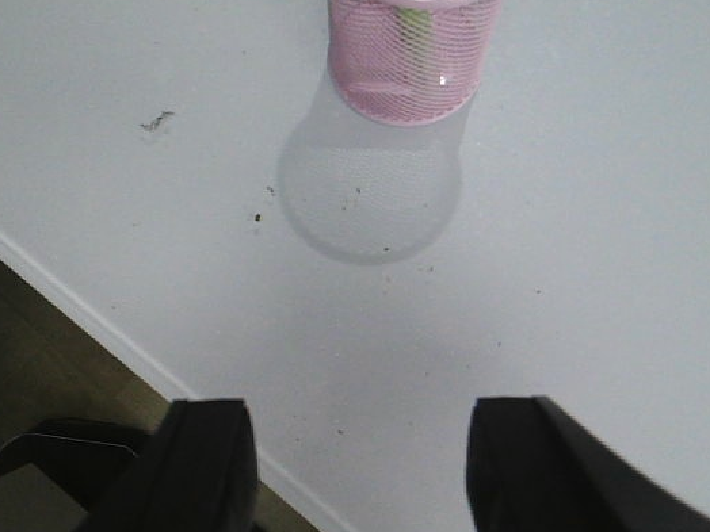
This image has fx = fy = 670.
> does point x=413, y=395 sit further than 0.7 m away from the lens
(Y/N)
N
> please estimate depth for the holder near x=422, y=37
The holder near x=422, y=37 sits about 27.7 cm away.
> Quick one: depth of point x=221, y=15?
I'd say 36.5 cm.
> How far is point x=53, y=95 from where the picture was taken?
That's 34.6 cm.
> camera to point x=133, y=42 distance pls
About 35.8 cm.
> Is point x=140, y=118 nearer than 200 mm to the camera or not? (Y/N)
N
